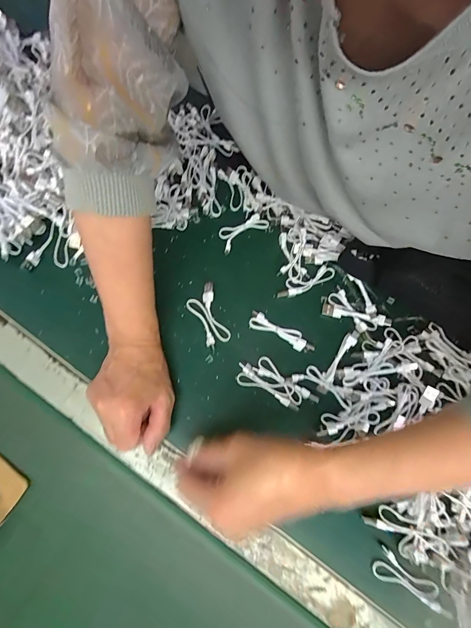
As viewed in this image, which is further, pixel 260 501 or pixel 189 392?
pixel 189 392

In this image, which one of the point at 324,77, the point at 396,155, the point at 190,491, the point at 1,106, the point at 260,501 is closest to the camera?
the point at 324,77

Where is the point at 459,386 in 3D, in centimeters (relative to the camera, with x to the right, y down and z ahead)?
(25.2, 8.2, 36.7)

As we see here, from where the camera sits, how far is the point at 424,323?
39.6 cm

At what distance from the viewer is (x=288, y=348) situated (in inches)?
14.96

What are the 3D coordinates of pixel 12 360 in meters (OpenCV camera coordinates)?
(-0.248, 0.052, 0.363)

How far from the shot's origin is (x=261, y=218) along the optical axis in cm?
41.4

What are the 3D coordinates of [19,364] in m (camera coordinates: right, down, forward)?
(-0.241, 0.056, 0.363)

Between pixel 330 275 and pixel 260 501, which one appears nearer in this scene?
pixel 260 501

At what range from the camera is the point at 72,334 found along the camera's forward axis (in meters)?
0.374

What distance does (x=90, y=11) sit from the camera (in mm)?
187

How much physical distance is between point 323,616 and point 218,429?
20.7 cm

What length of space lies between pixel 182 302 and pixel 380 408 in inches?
9.85

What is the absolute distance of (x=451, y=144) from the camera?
185 mm

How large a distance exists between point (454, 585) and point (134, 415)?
0.349m

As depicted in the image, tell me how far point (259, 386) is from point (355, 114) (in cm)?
26.8

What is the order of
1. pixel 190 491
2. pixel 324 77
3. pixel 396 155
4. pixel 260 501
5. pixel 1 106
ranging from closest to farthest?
pixel 324 77
pixel 396 155
pixel 260 501
pixel 190 491
pixel 1 106

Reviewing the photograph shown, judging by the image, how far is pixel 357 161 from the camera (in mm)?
227

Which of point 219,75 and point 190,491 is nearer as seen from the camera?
point 219,75

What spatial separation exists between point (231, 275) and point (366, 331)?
17.3cm

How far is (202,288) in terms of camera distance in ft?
1.300

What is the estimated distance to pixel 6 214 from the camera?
37.7 cm

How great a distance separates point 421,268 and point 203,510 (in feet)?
1.044
